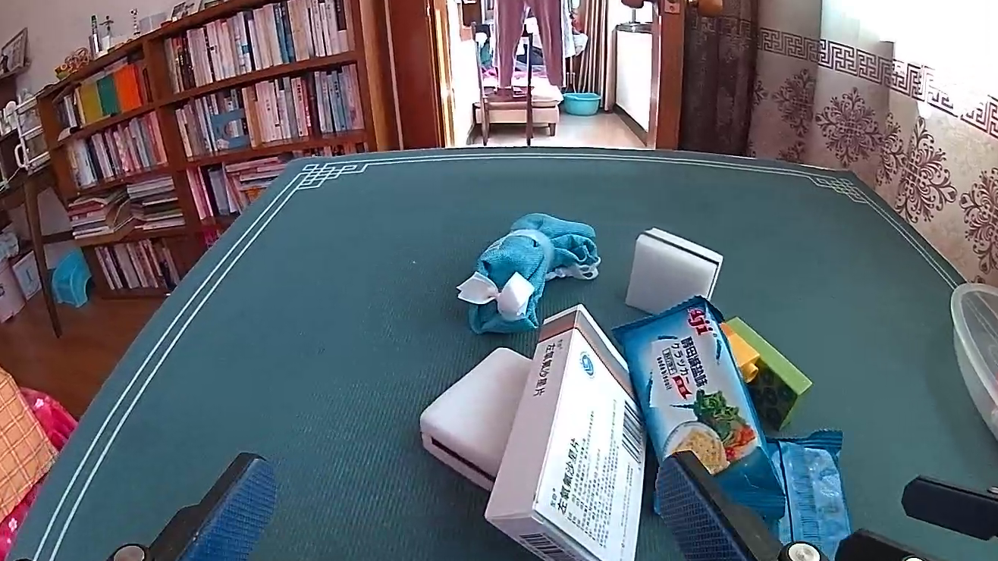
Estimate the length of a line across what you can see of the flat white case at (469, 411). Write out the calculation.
Physical span ≈ 5.6 cm
Endpoints: (451, 467), (490, 353)
Apparent span = √((490 − 451)² + (467 − 353)²) = 120 px
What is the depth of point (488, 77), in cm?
293.6
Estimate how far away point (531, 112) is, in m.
2.995
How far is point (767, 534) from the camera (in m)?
0.069
